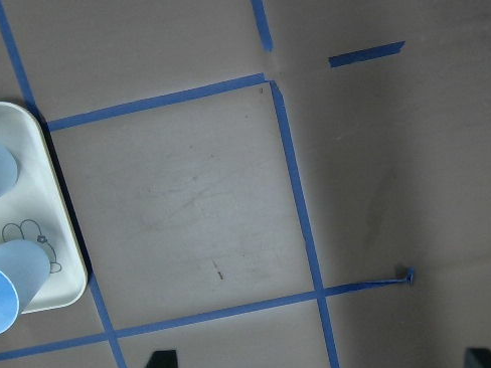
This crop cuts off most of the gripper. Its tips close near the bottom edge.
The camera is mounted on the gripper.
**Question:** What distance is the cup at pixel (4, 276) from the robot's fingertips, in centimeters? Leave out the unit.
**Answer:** 36.6

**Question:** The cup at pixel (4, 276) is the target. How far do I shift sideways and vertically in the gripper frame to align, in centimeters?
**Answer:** left by 26.4 / down by 4.8

